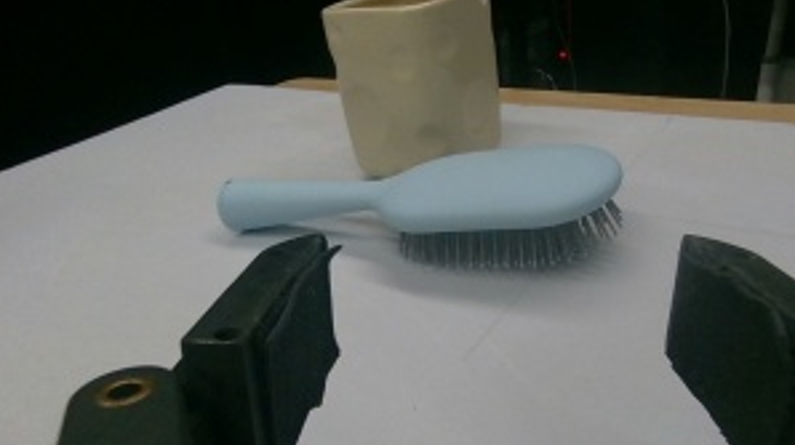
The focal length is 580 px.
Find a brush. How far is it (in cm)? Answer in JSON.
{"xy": [508, 206], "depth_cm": 24.5}
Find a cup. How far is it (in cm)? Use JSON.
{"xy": [412, 43], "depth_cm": 30.8}
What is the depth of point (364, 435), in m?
0.201
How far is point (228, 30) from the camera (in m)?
0.938
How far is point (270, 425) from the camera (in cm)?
7.6
